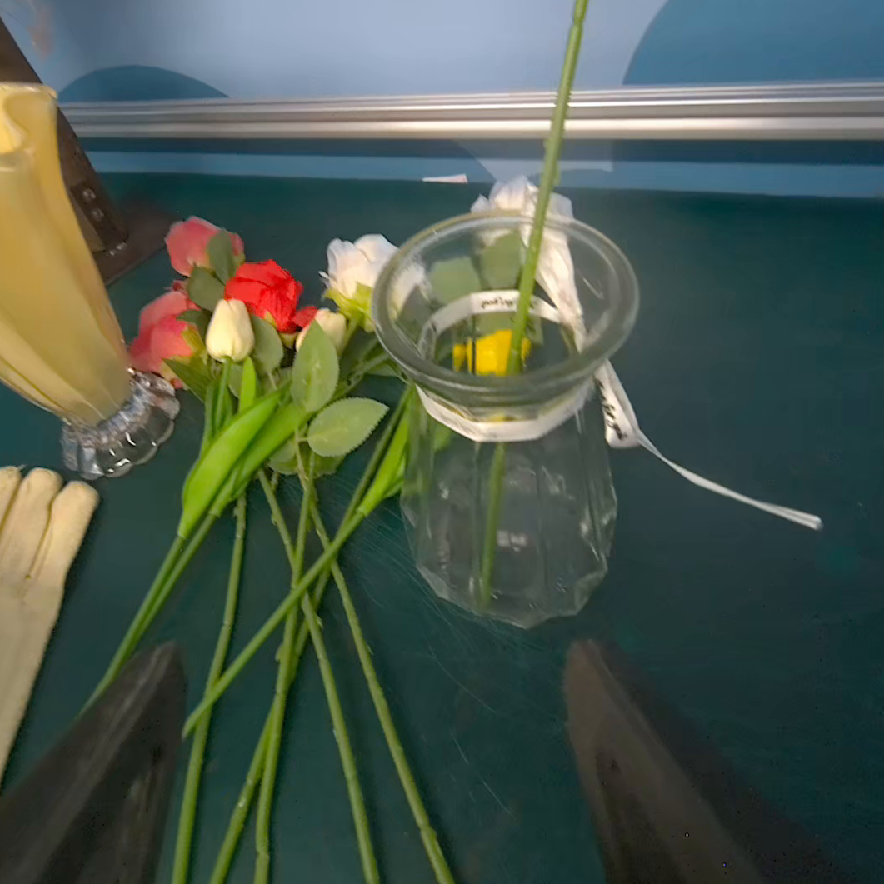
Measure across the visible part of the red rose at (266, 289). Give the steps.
True span ≈ 5.5 cm
Opposite edges: (237, 271), (295, 308)
Span in pixels = √((295 - 237)² + (308 - 271)²) = 69 px
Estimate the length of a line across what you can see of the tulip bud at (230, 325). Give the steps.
True span ≈ 4.5 cm
Opposite edges: (227, 360), (234, 299)
Span in pixels = √((234 - 227)² + (360 - 299)²) = 61 px
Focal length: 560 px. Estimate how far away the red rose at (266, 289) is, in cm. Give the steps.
Depth = focal length × true span / span in pixels = 560 × 5.5 / 69 = 44.6 cm
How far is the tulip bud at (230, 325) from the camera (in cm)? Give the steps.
Depth = focal length × true span / span in pixels = 560 × 4.5 / 61 = 41.3 cm
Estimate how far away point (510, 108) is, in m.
0.51
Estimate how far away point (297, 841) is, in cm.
26.0
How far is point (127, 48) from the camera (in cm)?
66.2
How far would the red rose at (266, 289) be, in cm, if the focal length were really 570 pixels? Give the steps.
Depth = focal length × true span / span in pixels = 570 × 5.5 / 69 = 45.4 cm
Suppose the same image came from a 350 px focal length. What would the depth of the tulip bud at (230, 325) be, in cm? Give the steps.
Depth = focal length × true span / span in pixels = 350 × 4.5 / 61 = 25.8 cm
